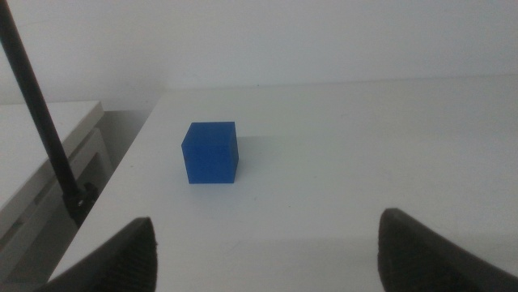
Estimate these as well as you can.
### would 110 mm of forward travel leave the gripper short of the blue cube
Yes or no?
Yes

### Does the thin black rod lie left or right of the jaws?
Left

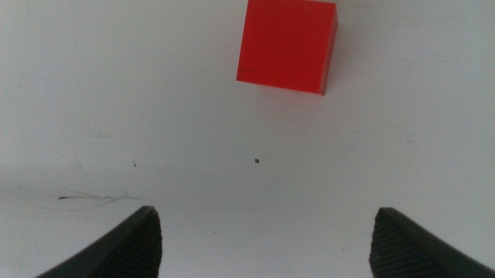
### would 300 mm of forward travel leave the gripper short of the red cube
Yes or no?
No

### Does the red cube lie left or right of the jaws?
Right

